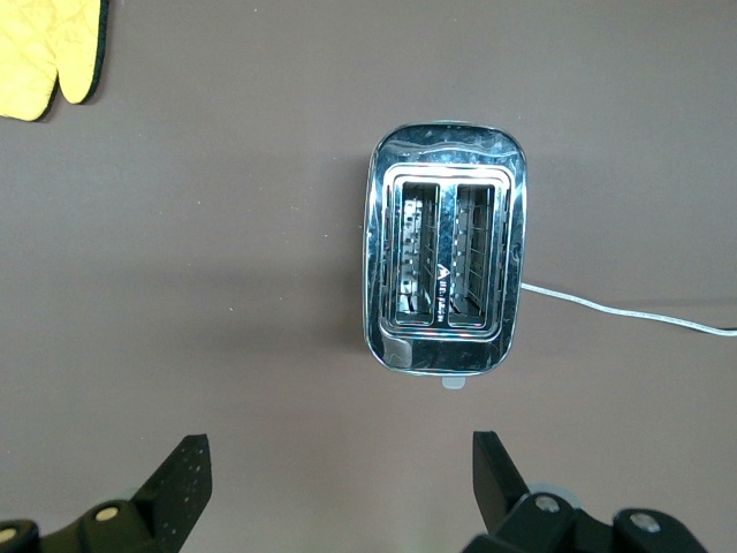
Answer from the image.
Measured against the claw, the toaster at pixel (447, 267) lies right.
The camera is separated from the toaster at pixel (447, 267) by 44 cm.
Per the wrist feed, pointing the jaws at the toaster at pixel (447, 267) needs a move up.
